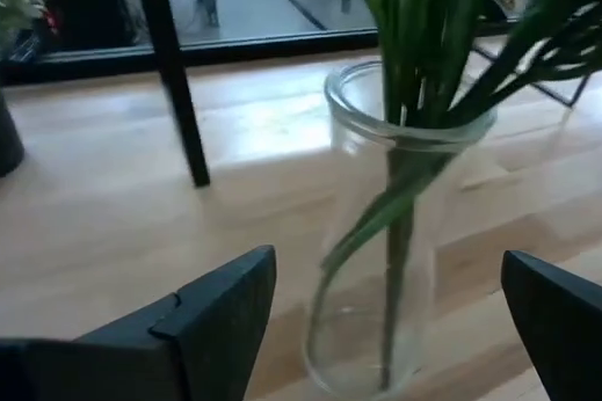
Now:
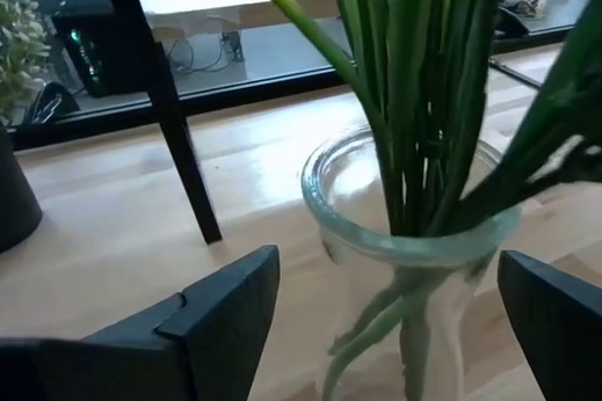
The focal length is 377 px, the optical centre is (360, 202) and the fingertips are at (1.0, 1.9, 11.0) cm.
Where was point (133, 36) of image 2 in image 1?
out of view
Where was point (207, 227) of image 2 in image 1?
[197, 171]
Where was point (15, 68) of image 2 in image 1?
out of view
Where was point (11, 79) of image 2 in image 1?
[11, 3]
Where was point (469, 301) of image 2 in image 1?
[444, 246]
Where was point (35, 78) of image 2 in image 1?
[35, 4]
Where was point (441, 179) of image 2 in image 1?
[433, 100]
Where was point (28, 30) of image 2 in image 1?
out of view
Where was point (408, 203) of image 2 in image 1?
[406, 119]
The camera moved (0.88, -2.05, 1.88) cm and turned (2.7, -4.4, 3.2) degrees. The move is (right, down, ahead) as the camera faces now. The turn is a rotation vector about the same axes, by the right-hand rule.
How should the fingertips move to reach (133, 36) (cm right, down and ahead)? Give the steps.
Match in image 1: out of view, so can't triangulate
Estimated depth ~ 16.8 cm
Right of the camera ~ -10.3 cm
Down from the camera ~ -7.5 cm
Offset = (right, down, depth) - fingertips = (-10.3, -7.5, 16.8) - (1.0, 1.9, 11.0) = (-11.3, -9.4, 5.8) cm
Would closing now pinch that exact spot? no
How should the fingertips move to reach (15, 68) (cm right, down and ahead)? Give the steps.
Match in image 1: out of view, so can't triangulate
Estimated depth ~ 18.7 cm
Right of the camera ~ -17.4 cm
Down from the camera ~ -6.7 cm
Offset = (right, down, depth) - fingertips = (-17.4, -6.7, 18.7) - (1.0, 1.9, 11.0) = (-18.4, -8.6, 7.7) cm
Would closing now pinch that exact spot? no
